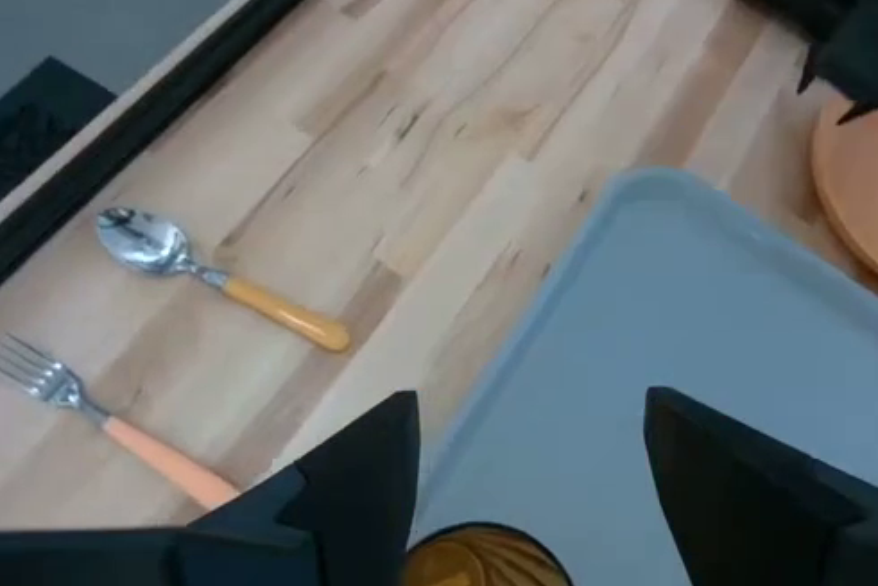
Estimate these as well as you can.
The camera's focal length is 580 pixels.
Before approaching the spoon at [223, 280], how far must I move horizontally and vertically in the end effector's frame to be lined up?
left by 0.20 m, then down by 0.06 m
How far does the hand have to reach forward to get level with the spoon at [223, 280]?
approximately 0.31 m
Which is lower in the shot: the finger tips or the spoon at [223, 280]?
the finger tips
